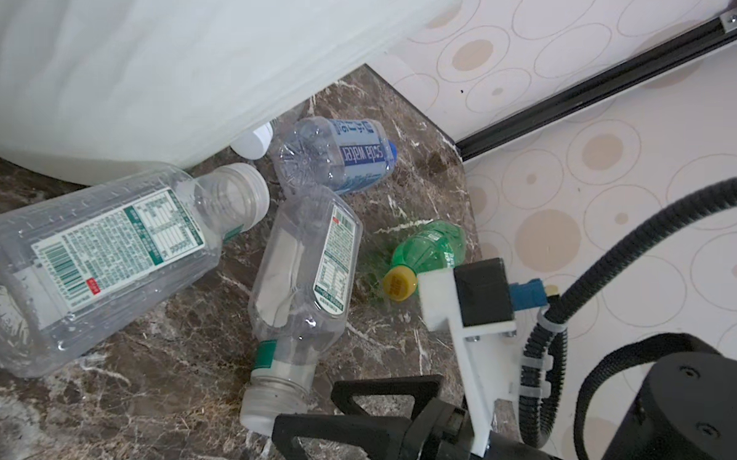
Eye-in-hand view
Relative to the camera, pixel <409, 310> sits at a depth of 48 cm.
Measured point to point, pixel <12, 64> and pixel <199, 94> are 6 cm apart.
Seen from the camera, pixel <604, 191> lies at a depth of 74 cm.
